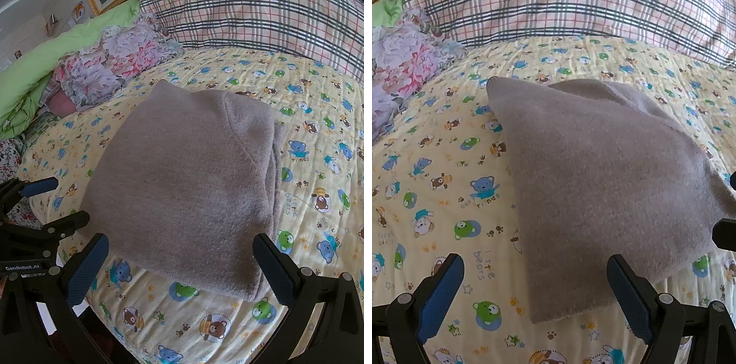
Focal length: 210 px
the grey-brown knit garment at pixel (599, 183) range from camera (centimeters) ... 15.2
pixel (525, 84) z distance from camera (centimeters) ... 25.3
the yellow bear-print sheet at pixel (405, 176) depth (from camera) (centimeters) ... 23.9
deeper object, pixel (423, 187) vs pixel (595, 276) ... pixel (423, 187)
